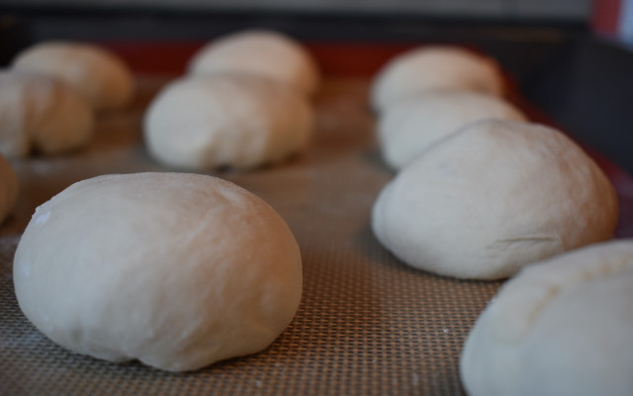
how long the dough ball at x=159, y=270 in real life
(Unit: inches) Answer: Roughly 3 inches.
